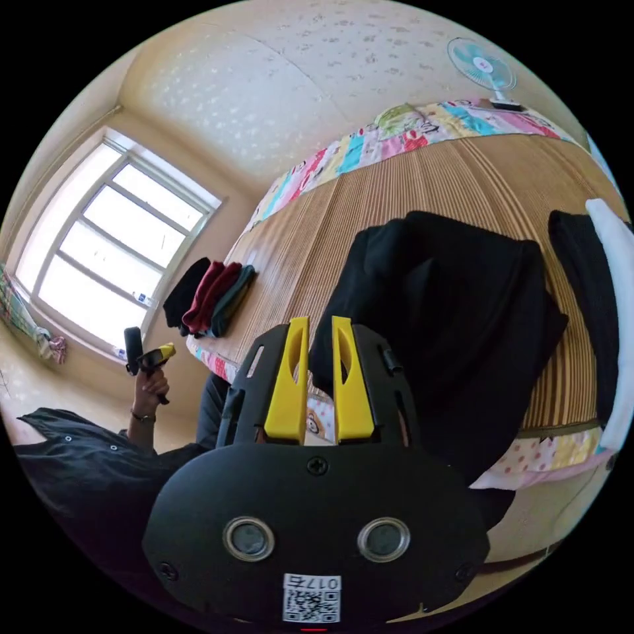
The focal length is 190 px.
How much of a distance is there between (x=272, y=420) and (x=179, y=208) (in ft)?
7.673

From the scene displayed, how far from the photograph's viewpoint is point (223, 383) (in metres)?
0.604

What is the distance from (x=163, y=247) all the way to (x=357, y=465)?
7.156 feet

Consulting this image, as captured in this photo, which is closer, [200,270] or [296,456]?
[296,456]

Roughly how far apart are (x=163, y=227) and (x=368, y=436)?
2.255 metres

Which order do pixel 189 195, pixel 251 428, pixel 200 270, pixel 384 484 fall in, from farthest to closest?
pixel 189 195, pixel 200 270, pixel 251 428, pixel 384 484

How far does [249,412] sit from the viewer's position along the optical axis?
6.4 centimetres

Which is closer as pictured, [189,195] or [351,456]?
[351,456]

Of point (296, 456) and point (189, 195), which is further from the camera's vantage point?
point (189, 195)

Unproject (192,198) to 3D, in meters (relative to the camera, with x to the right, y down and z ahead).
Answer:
(-1.338, -1.334, 1.431)

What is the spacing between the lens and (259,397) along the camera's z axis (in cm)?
7.0

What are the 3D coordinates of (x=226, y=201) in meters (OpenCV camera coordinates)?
(-0.957, -1.284, 1.552)

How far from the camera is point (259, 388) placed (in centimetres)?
7.3

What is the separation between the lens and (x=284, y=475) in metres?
0.042

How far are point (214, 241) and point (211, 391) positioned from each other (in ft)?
5.097

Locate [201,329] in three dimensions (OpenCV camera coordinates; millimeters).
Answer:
(-486, 19, 680)

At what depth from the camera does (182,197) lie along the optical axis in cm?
137.4

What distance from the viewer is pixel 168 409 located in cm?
134.6

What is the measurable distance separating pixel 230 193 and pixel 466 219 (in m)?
2.141

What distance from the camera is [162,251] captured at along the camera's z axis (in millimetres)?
1360

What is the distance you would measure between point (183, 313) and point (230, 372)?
0.492 m

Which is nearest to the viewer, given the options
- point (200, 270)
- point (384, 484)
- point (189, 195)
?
point (384, 484)

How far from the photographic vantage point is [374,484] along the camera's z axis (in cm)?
3.9
